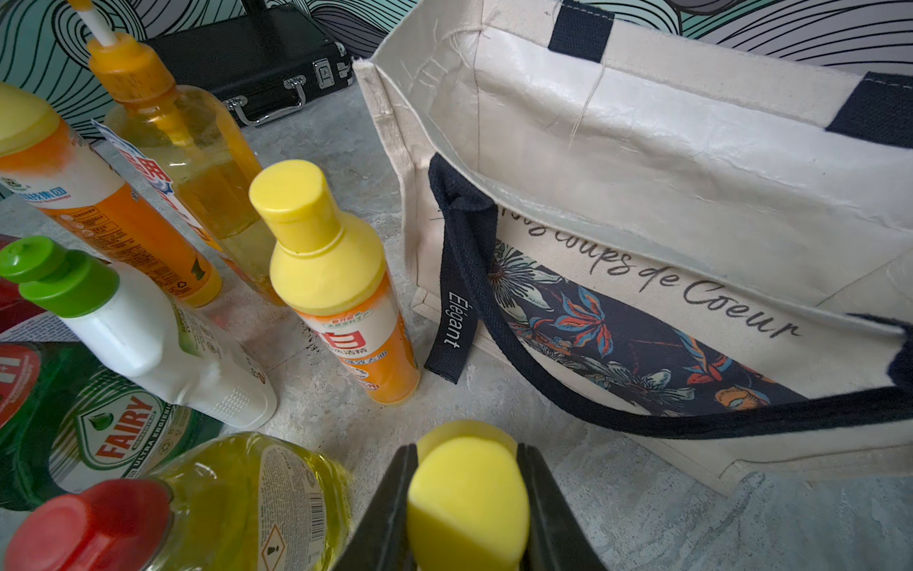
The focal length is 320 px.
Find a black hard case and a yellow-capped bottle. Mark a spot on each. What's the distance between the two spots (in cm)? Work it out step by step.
Black hard case: pixel (248, 56), depth ~ 51.4 cm
Yellow-capped bottle: pixel (328, 268), depth ~ 14.1 cm
Gap in the image plane ~ 44.1 cm
Depth gap = 51.4 - 14.1 = 37.3 cm
Distance = sqrt(gap in the image plane**2 + depth gap**2) = sqrt(44.1**2 + 37.3**2) = 57.8 cm
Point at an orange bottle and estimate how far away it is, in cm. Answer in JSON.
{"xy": [96, 212], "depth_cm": 24.5}
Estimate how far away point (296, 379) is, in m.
0.32
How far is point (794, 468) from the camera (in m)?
0.22
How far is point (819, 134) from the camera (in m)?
0.19
